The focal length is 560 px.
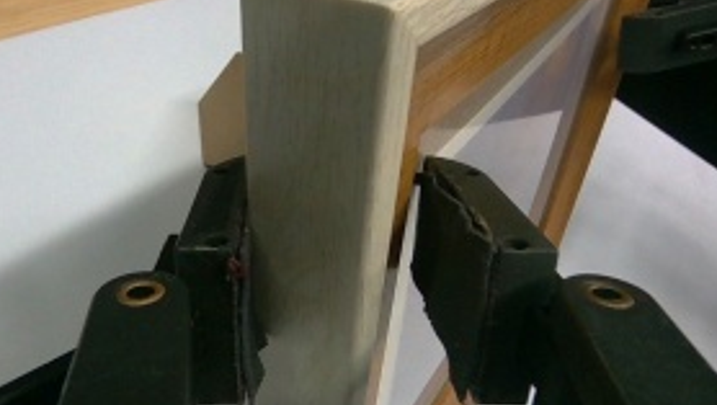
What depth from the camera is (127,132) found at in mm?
275

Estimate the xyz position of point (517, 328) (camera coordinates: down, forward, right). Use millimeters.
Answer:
(17, 78, 21)

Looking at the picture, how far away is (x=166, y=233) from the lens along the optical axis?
0.815 feet

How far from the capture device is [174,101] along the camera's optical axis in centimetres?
30.3

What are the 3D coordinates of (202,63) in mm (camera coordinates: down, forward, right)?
(-86, 332, -96)

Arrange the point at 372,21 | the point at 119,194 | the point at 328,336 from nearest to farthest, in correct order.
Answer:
1. the point at 372,21
2. the point at 328,336
3. the point at 119,194

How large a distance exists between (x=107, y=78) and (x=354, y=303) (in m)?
0.264

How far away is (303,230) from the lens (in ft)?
0.275

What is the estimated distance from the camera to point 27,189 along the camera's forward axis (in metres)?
0.231

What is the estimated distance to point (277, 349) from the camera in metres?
0.097

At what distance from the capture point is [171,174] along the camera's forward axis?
0.271 m

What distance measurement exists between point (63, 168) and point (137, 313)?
0.214 meters

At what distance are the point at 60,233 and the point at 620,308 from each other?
0.221 m

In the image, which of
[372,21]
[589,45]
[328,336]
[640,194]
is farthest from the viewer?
[640,194]

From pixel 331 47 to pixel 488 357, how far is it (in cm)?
4.6

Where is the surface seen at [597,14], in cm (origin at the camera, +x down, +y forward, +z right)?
(-6.7, 20.7, 8.3)

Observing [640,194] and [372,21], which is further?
[640,194]

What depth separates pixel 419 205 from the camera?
0.318 ft

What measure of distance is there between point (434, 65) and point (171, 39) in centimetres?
28.9

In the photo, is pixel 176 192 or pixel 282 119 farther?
pixel 176 192

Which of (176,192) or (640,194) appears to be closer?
(176,192)

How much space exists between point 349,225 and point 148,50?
11.31 inches

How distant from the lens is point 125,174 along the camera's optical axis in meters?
0.258
